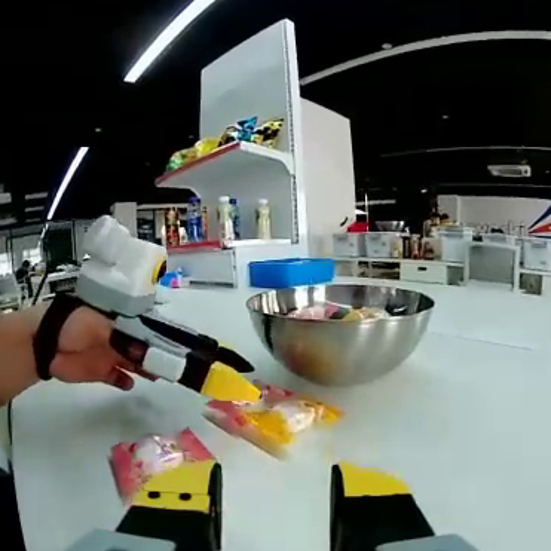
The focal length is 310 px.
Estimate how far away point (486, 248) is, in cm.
186.1
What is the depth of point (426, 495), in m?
0.16
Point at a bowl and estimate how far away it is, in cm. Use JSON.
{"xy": [325, 351], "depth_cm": 25.8}
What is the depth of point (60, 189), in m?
4.83
